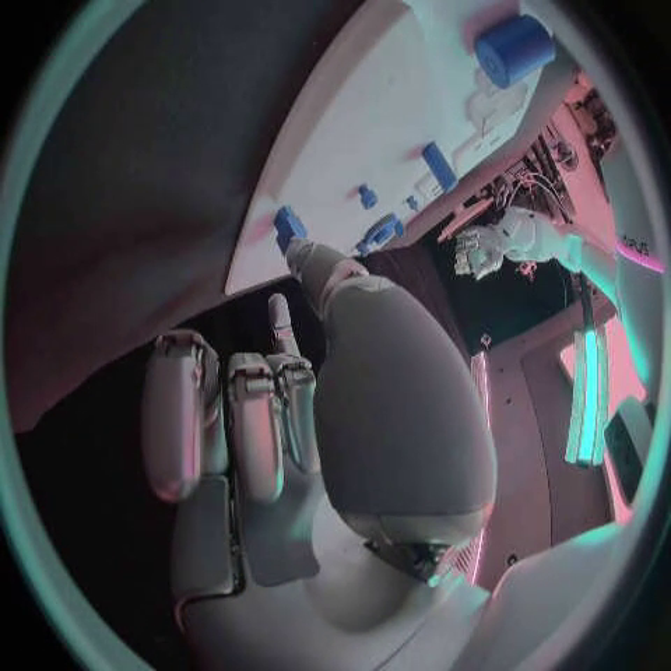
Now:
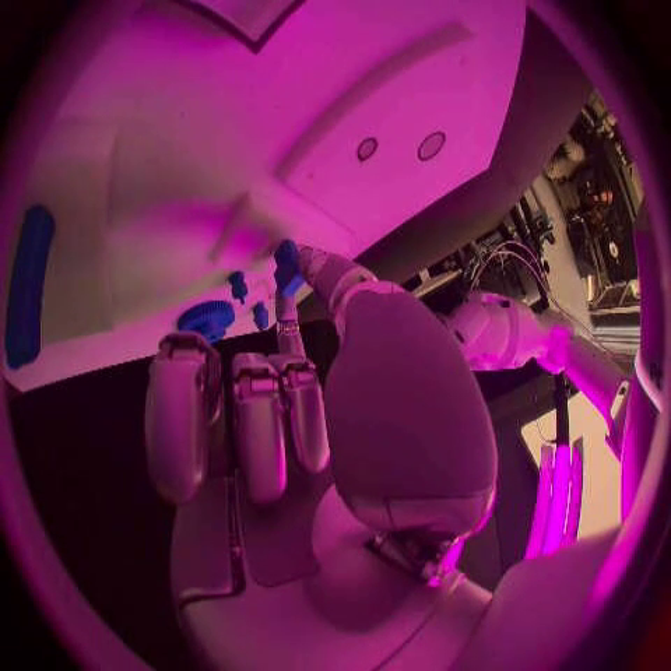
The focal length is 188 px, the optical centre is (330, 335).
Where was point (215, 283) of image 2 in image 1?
[402, 201]
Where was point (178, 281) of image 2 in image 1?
[398, 196]
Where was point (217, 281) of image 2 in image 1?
[403, 200]
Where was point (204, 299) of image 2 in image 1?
[390, 211]
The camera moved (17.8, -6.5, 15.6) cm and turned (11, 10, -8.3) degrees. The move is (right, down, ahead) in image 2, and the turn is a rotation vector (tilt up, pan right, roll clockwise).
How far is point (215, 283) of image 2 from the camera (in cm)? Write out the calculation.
Match in image 1: (402, 201)
Lens distortion: too large to triangulate
Estimated depth ≈ 13.7 cm
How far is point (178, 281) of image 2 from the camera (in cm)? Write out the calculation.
Match in image 1: (398, 196)
Lens distortion: too large to triangulate
Estimated depth ≈ 10.6 cm
